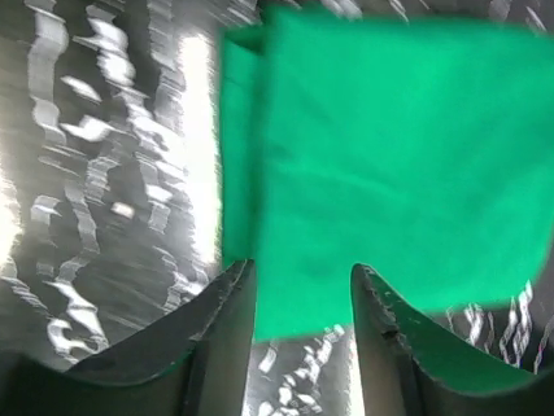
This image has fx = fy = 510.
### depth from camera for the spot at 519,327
Roughly 44.3 centimeters.

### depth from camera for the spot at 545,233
Roughly 36.1 centimeters.

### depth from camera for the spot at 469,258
Roughly 35.0 centimeters.

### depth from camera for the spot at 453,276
Roughly 35.1 centimeters.

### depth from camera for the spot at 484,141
Roughly 31.4 centimeters.

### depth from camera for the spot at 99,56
Roughly 25.0 centimeters.

